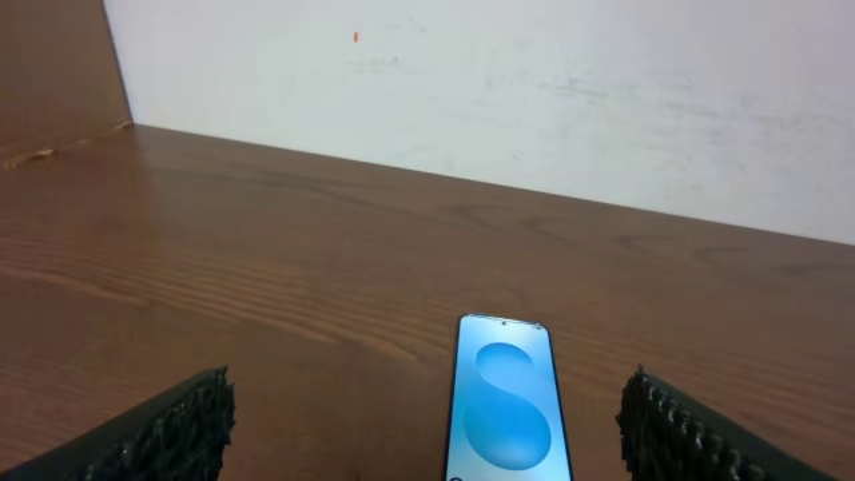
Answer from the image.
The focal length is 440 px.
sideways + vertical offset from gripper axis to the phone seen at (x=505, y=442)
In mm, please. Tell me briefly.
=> The gripper should go 46 millimetres right and 155 millimetres down.
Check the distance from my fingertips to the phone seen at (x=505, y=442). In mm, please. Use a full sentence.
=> Right now, the phone is 197 millimetres from the gripper tips.
